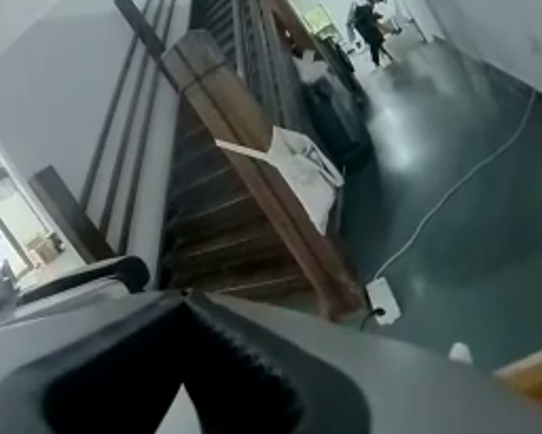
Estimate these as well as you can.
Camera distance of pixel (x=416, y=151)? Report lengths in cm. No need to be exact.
224 cm
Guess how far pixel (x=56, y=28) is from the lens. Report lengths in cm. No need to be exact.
200 cm
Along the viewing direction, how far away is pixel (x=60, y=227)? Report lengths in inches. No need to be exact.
68 in
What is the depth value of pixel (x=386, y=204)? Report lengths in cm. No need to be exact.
194 cm
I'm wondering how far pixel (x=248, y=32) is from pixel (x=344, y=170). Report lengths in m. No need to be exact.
1.27 m
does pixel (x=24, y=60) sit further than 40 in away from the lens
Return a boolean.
True
